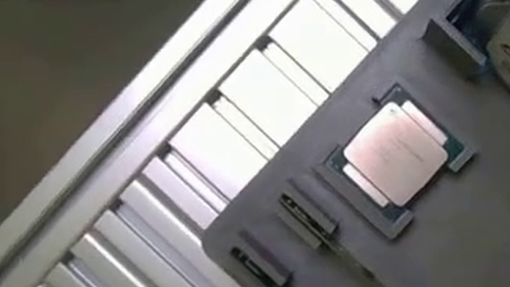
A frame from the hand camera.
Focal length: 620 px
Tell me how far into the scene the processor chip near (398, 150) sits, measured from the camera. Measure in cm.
31.4 centimetres
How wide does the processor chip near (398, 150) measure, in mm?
49 millimetres
